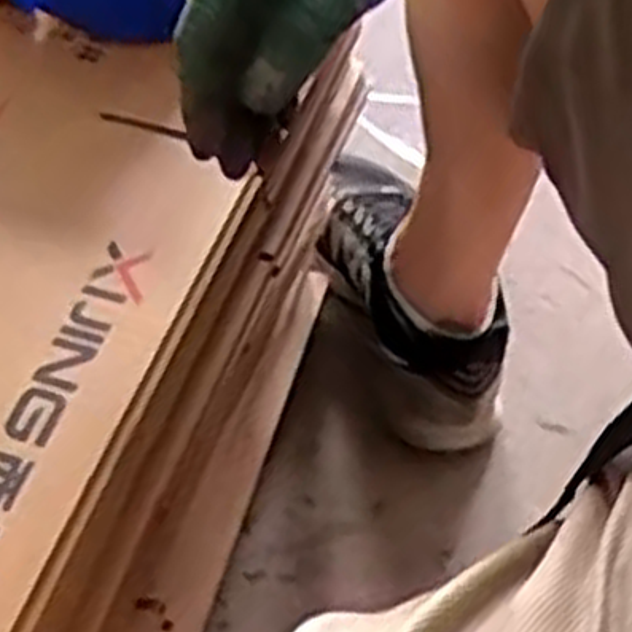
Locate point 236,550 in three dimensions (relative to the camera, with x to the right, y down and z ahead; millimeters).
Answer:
(-55, 161, 831)

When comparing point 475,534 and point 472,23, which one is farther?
point 475,534

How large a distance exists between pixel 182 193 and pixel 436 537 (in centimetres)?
36.4

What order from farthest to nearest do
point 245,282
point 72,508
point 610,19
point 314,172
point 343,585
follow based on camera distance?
point 343,585 > point 314,172 > point 245,282 > point 610,19 > point 72,508

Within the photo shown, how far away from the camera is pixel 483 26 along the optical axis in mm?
702

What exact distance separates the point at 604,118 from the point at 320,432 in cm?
36.6

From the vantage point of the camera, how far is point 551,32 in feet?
2.052

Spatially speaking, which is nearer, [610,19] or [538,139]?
[610,19]

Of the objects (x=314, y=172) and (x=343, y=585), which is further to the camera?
(x=343, y=585)

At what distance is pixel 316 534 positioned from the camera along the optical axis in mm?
887

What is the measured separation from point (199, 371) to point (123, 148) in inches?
5.10

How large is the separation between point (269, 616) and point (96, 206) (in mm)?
354

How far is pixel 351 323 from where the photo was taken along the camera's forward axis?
955 millimetres

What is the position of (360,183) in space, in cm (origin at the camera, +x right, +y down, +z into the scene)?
(3.6, -10.5, 100.1)

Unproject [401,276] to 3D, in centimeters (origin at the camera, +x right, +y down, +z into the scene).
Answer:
(6.0, -2.7, 86.9)

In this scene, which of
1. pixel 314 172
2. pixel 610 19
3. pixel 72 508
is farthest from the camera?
pixel 314 172

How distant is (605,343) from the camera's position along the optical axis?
3.528 ft

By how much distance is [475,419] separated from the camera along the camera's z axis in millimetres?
882

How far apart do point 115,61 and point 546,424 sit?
430 mm

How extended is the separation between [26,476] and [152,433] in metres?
0.070

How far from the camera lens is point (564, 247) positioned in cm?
102.4

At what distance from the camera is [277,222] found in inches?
27.19

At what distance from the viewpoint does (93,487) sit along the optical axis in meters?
0.530
